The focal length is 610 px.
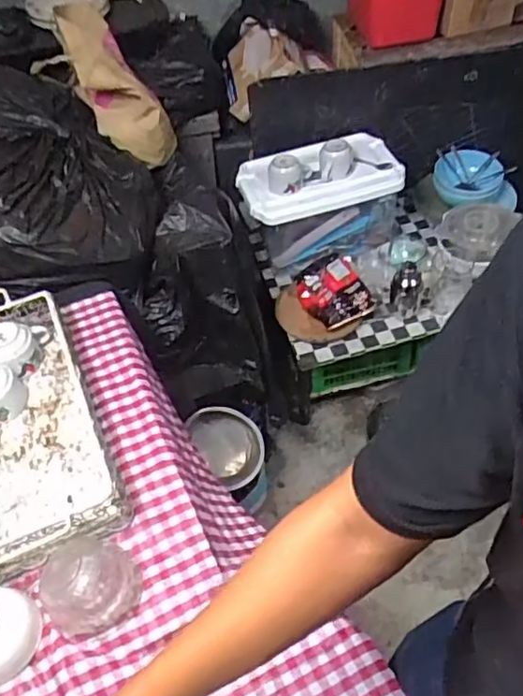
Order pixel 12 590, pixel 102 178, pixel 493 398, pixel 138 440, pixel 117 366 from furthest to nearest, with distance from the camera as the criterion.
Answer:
pixel 102 178, pixel 117 366, pixel 138 440, pixel 12 590, pixel 493 398

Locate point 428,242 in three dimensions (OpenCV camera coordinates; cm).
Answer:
(45.0, -28.4, 165.7)

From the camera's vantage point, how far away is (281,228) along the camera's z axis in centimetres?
152.8

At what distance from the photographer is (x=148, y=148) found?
1278 mm

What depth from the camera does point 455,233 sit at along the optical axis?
4.909ft

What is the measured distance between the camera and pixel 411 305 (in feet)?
4.812

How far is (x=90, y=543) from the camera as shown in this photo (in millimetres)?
741

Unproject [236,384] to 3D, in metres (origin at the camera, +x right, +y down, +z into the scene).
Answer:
(-0.061, 0.090, 1.479)

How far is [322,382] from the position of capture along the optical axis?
5.532 feet

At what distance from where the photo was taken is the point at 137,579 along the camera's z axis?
2.459 ft

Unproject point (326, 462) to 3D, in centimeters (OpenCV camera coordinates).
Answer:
(18.6, 32.9, 174.6)

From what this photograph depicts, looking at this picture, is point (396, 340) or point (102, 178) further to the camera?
point (396, 340)

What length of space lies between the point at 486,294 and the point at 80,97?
1.166 metres

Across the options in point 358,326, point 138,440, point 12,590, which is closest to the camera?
point 12,590

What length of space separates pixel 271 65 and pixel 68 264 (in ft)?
2.900

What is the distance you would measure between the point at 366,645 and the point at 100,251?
76.7 centimetres

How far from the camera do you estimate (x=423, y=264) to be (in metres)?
1.490

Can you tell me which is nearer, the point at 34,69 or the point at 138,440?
the point at 138,440

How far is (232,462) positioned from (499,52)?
4.077ft

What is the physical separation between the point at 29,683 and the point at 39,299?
1.819 ft

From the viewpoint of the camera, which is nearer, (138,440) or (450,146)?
(138,440)

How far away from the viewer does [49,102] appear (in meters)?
1.229

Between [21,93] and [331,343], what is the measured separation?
83.2 centimetres
